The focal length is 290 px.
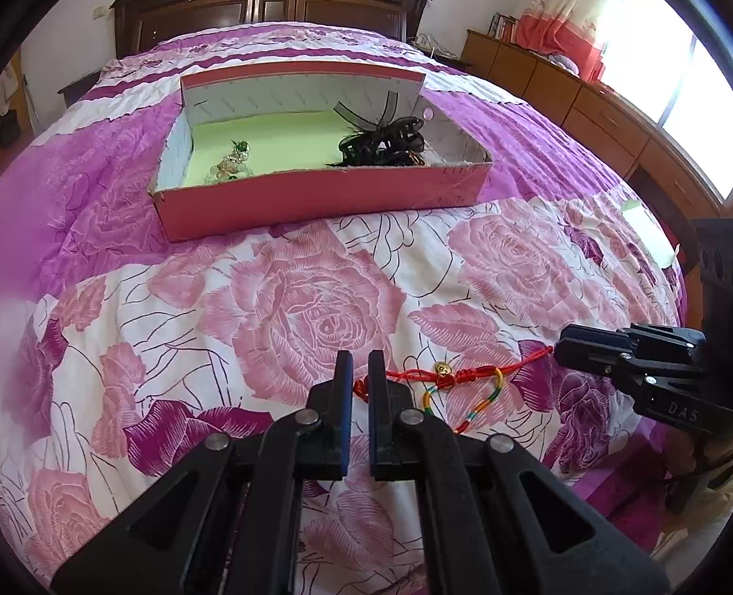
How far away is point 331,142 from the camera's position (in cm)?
27.4

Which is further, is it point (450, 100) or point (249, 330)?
point (450, 100)

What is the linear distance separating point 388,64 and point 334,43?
36.9 centimetres

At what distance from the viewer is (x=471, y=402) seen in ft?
0.47

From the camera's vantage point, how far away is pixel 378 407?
3.34 inches

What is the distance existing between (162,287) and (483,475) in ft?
0.60

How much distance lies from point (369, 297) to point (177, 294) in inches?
4.64

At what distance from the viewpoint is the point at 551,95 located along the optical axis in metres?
1.16

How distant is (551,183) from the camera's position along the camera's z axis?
0.36 metres

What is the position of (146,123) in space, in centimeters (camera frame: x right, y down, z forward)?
(-28.6, -22.6, 24.1)

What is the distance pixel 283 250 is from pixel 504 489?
0.18 metres

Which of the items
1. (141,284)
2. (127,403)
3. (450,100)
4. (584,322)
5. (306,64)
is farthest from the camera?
(450,100)

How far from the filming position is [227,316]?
14.7 centimetres

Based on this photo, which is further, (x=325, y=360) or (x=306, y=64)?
(x=306, y=64)

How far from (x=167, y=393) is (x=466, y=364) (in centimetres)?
16.1

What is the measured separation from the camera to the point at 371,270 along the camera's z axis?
18.9 cm

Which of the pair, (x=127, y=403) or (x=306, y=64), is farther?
(x=306, y=64)

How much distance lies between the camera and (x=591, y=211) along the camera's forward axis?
0.34m

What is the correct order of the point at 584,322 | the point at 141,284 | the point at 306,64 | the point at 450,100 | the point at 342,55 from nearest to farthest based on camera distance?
the point at 141,284, the point at 584,322, the point at 306,64, the point at 450,100, the point at 342,55

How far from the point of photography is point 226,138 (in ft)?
0.81

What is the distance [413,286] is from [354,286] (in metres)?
0.04

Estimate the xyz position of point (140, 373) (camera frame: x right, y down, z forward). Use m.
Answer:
(-0.115, 0.040, 0.110)

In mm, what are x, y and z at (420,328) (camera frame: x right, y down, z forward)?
(32, 19, 169)
